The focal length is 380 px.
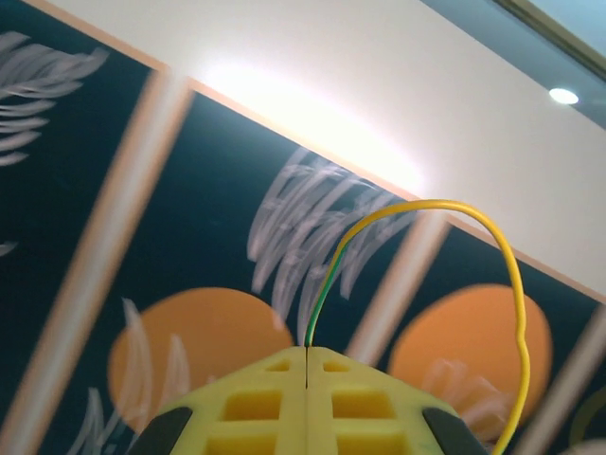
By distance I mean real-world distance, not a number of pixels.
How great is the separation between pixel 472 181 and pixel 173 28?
0.39 meters

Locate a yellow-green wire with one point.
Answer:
(445, 204)

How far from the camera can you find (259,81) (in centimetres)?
40.9

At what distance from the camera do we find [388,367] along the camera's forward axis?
0.52 m

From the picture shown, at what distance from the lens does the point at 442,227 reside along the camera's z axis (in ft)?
1.60

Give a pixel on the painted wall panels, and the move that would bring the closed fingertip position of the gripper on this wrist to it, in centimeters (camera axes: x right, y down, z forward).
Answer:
(141, 237), offset (-18.0, -2.5, 32.4)

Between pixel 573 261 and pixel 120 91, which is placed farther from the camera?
pixel 573 261

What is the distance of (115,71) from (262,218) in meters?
0.22

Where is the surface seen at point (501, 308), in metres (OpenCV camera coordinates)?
(0.286, 0.113, 0.532)

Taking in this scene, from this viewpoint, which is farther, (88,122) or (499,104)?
(499,104)

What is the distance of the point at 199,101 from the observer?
401 mm

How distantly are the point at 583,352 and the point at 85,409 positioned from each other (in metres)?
0.71

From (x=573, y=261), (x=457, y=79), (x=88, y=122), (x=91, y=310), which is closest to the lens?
(x=88, y=122)

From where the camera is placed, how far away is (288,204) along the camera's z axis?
442mm

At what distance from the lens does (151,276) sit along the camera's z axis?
428 millimetres

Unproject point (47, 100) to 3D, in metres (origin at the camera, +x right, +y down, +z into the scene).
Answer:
(-0.256, -0.130, 0.374)

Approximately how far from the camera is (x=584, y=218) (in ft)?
1.73

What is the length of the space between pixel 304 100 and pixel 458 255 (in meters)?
0.28

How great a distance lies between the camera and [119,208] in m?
0.41
